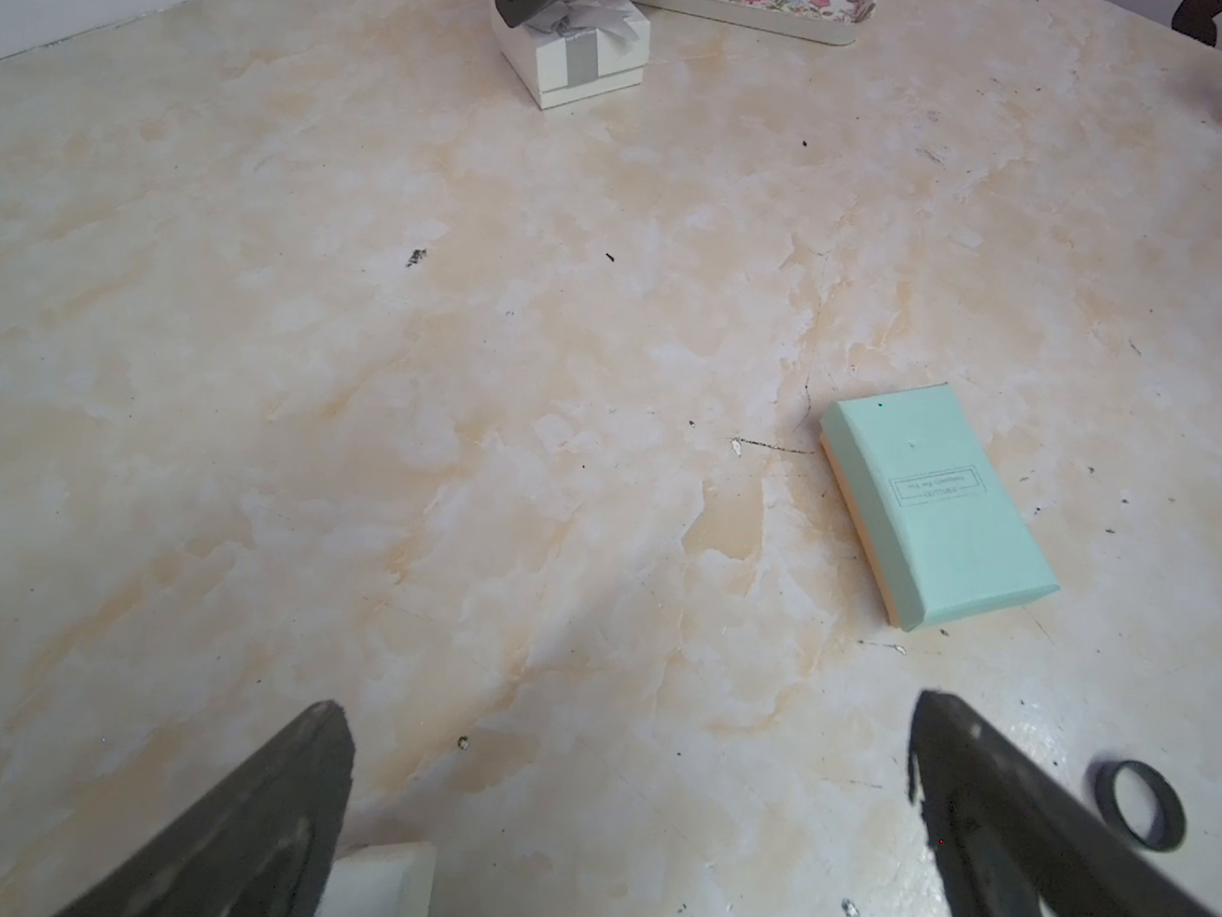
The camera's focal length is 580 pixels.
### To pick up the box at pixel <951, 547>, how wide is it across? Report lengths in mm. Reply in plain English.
To grasp the box at pixel <951, 547>, the gripper must open about 53 mm.

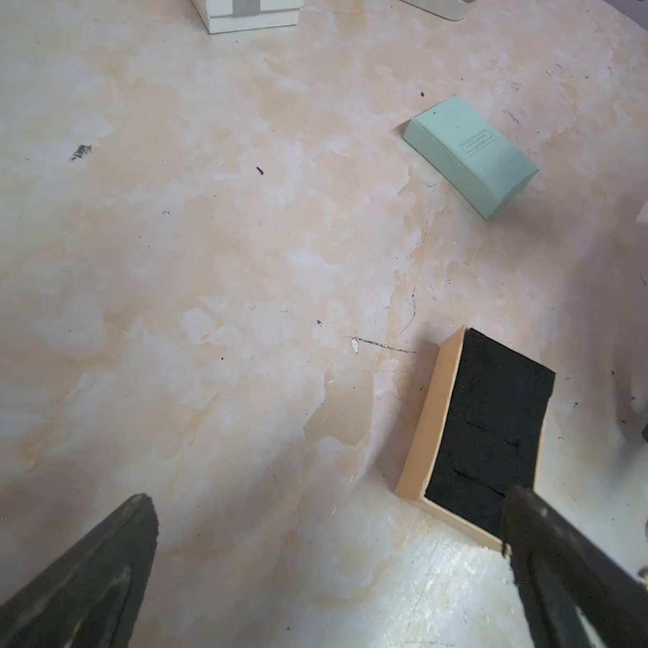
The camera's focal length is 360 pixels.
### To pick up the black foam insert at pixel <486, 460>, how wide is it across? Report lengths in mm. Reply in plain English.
To grasp the black foam insert at pixel <486, 460>, the gripper must open about 41 mm.

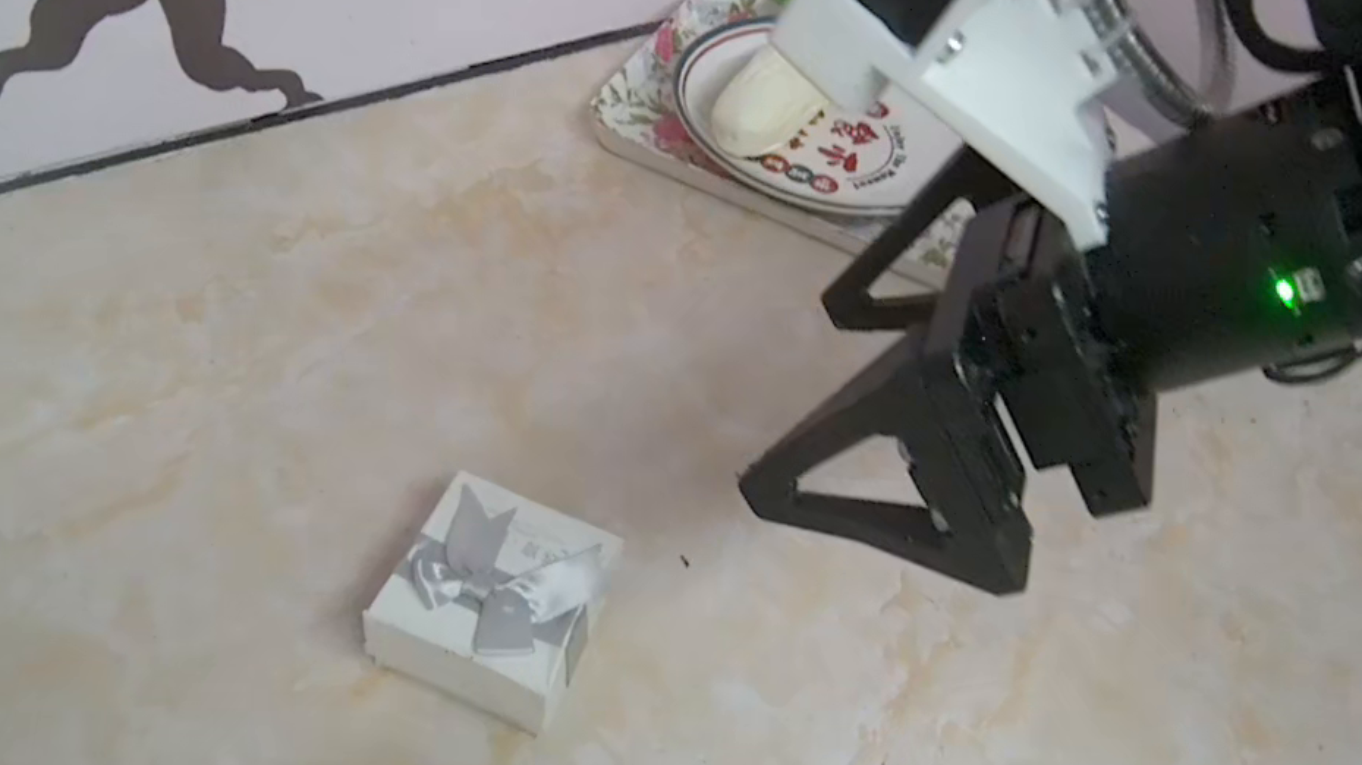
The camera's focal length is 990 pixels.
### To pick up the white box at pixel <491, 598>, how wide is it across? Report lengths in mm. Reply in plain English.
To grasp the white box at pixel <491, 598>, the gripper must open about 75 mm.

